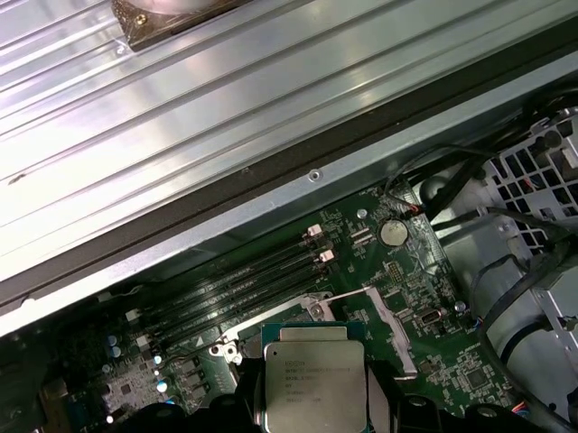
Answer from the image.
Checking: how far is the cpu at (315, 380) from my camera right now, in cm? Approximately 14.2cm.
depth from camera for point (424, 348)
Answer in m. Its depth is about 0.265m.
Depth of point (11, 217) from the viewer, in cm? Point (11, 217) sits about 30.6cm away.
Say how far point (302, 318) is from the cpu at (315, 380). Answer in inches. roughly 5.0in
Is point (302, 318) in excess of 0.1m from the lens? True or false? true
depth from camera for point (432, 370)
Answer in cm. Point (432, 370) sits about 26.3cm away.
